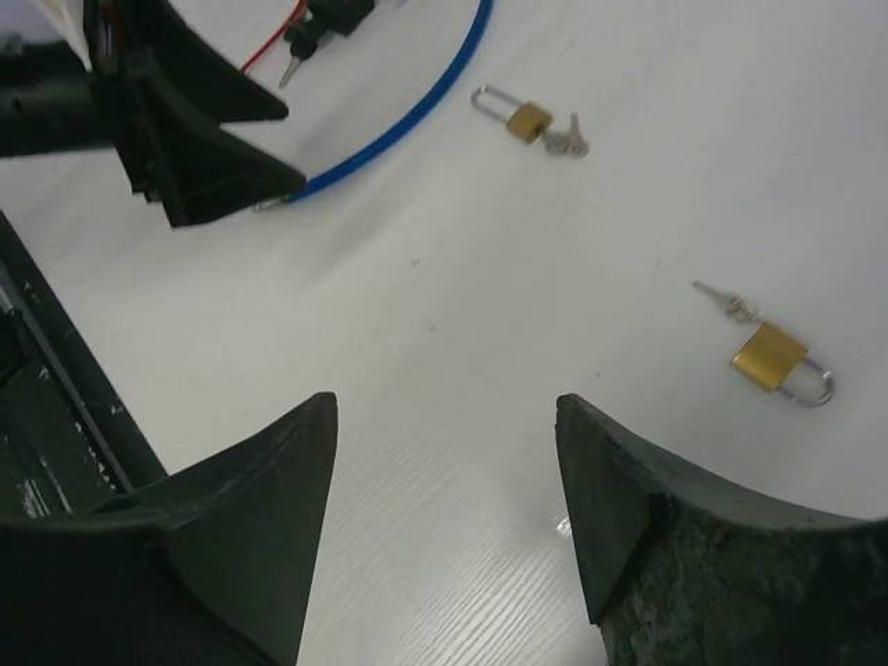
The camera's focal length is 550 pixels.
the padlock located at (529, 121) horizontal side vs hand: Right.
fingertip approach offset of the padlock located at (529, 121): 34.8 cm.
